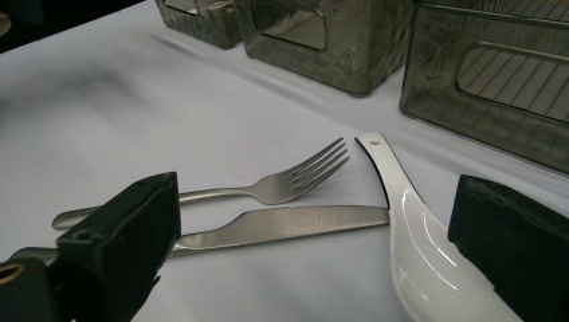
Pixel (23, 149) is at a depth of 25.0 centimeters.
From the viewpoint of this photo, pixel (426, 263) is 12.5 centimeters away.
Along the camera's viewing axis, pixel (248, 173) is 19.2 centimeters out.
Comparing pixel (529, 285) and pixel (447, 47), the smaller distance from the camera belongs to pixel (529, 285).
